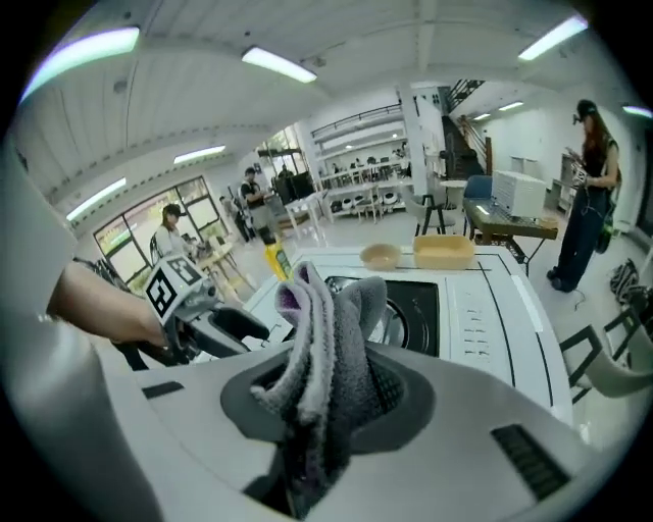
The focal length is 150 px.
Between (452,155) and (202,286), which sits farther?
(452,155)

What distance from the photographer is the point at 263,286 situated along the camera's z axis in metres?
0.55

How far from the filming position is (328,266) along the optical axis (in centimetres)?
54.3

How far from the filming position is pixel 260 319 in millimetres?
410

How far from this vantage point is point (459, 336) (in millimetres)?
150

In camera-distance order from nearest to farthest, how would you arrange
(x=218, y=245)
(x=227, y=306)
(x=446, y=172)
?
(x=227, y=306)
(x=218, y=245)
(x=446, y=172)

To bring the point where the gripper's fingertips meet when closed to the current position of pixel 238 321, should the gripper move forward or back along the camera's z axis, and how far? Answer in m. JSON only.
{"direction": "forward", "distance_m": 0.143}

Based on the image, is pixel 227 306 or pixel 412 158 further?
pixel 412 158

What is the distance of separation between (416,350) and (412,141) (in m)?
3.54

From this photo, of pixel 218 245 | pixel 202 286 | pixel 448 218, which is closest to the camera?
pixel 202 286

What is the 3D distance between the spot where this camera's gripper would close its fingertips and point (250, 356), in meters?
0.05

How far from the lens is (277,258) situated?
1.452 ft

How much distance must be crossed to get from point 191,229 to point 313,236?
3.77 meters

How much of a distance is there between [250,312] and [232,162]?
20.010 feet

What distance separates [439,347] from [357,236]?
2641 mm

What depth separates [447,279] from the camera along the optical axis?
22.8cm

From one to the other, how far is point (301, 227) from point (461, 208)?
3.75 meters

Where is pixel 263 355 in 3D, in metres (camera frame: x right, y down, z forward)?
(-0.035, 0.050, 0.073)

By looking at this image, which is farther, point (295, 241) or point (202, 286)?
point (295, 241)

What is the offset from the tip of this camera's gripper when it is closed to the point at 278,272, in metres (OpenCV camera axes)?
(-0.153, -0.026, 0.364)

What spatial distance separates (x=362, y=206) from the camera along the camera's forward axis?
118.01 inches

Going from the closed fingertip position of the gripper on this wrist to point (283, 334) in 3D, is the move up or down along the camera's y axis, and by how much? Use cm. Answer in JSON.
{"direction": "down", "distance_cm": 12.0}

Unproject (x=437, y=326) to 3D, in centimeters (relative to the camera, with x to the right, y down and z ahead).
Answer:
(14.7, 8.5, 17.6)

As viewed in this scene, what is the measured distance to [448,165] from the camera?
88.68 inches

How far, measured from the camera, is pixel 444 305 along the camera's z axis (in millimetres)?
195

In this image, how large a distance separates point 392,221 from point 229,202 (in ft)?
14.13

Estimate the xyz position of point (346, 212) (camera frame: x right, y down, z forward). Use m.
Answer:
(0.416, -1.229, 3.553)
